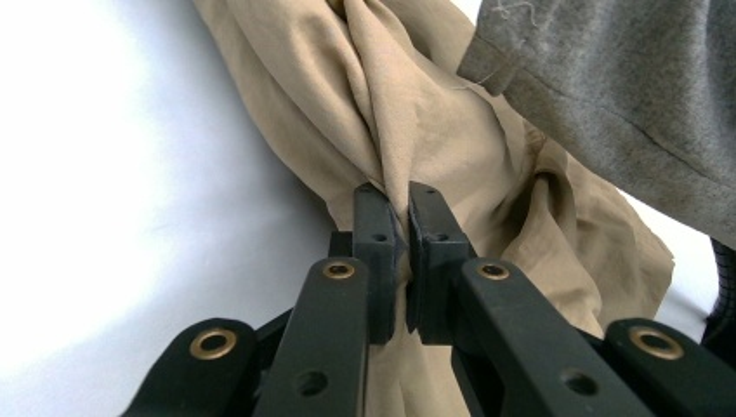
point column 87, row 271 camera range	12.0 cm.
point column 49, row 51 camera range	15.2 cm.
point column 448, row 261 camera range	8.4 cm.
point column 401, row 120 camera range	11.8 cm.
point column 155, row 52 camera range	17.4 cm.
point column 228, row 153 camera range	16.5 cm.
